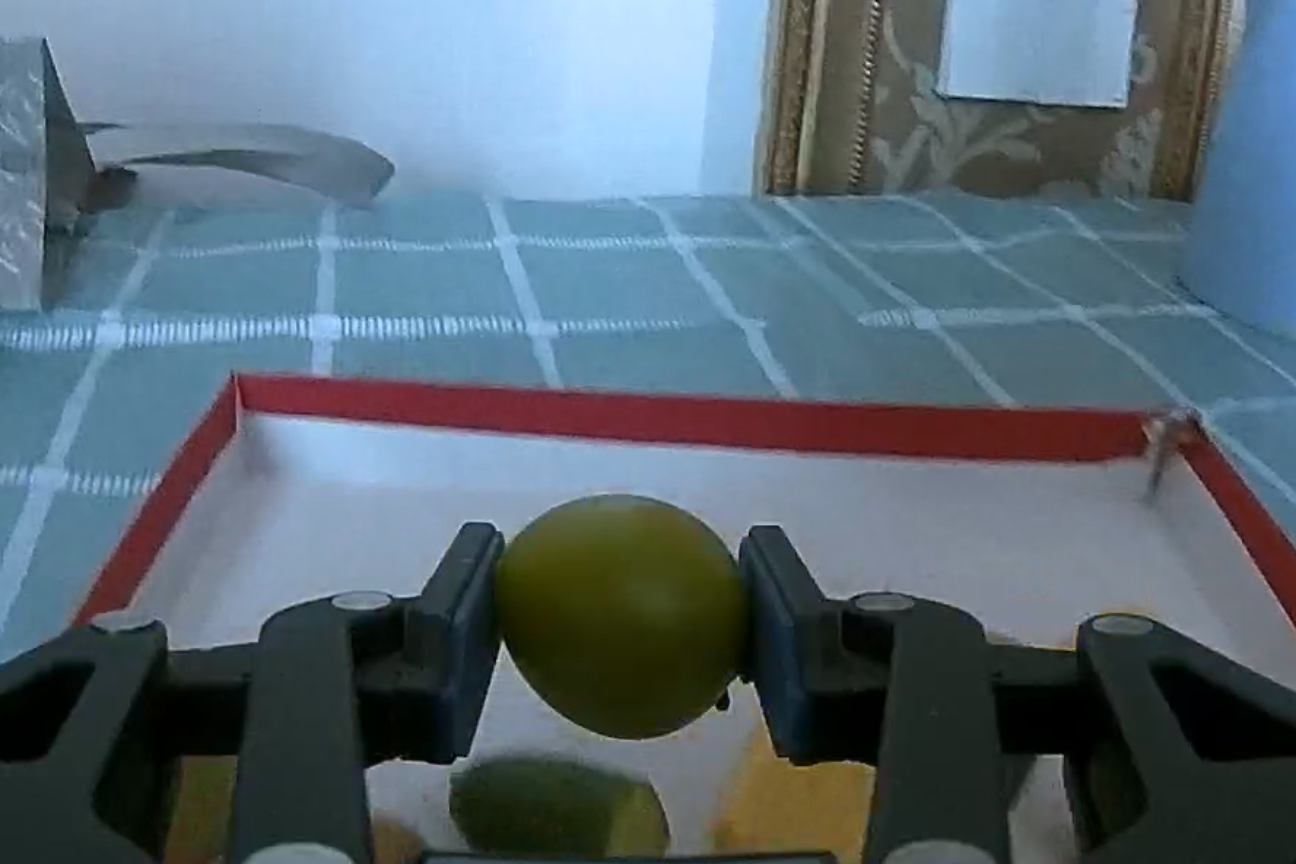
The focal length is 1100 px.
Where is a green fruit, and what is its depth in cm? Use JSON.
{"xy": [619, 604], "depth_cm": 12.6}
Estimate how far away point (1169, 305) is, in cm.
55.0
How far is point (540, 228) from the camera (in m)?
0.576
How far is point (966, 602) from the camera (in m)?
0.300
